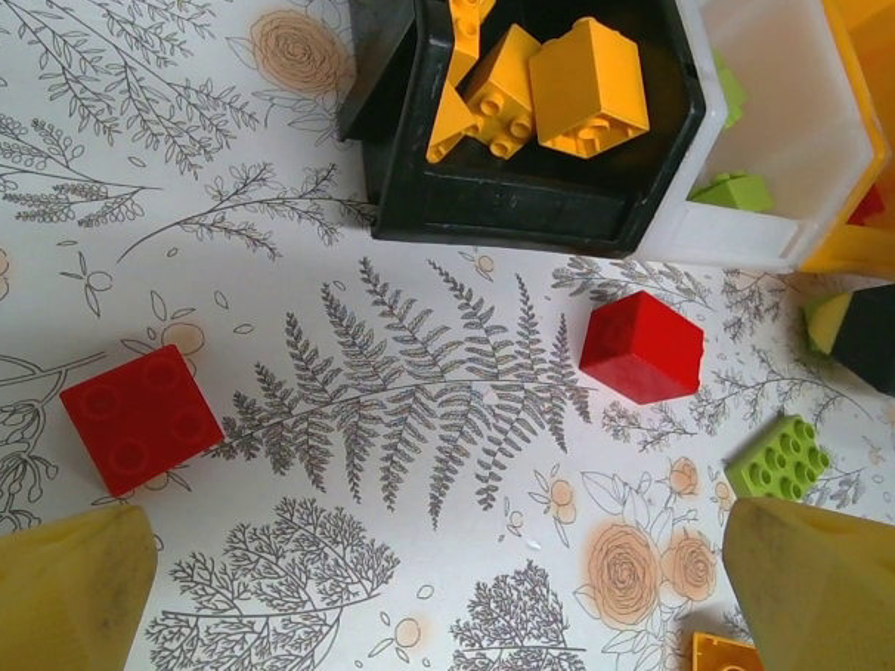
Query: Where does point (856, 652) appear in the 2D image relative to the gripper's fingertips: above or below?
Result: below
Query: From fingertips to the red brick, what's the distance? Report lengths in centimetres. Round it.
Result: 10
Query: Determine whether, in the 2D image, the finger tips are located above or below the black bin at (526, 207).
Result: below
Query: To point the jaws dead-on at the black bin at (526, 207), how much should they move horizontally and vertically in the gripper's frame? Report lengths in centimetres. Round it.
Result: 3 to the right, then 1 up
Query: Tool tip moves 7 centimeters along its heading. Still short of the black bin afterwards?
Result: yes
